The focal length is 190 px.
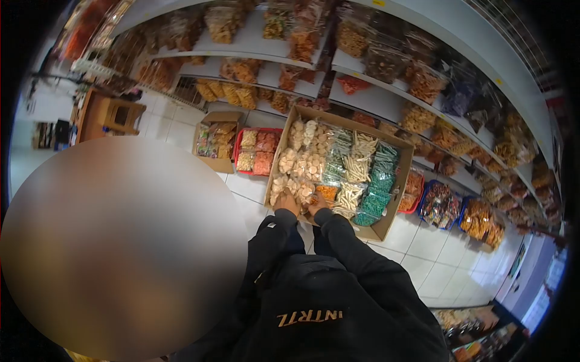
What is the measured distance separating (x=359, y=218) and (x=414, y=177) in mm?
552

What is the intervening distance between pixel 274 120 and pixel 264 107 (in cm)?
12.7

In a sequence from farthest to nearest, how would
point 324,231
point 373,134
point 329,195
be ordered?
point 329,195
point 373,134
point 324,231

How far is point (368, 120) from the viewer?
0.949m

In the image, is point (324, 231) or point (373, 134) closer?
point (324, 231)

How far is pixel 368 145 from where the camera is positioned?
2.323 feet

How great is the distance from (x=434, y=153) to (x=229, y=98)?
5.191ft

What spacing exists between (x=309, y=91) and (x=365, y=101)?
0.261 metres

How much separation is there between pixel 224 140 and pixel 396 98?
1.113 meters

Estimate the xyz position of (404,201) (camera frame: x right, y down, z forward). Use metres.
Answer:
(0.710, 0.139, 1.028)

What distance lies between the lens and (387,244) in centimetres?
142.8

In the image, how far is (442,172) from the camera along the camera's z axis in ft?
3.653

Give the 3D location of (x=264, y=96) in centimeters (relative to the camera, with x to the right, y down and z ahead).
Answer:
(-19.0, -57.3, 116.3)

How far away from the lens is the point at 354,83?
2.390 feet

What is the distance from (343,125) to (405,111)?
0.393 meters

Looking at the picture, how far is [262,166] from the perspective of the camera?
43.67 inches

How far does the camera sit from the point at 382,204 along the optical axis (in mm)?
721

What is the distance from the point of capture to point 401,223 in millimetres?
1345

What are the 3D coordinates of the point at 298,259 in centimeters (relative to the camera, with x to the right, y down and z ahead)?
(1.4, 20.8, 45.7)

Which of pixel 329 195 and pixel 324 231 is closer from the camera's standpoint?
pixel 324 231

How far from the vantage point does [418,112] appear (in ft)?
1.900

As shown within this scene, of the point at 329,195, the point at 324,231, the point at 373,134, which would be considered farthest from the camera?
the point at 329,195
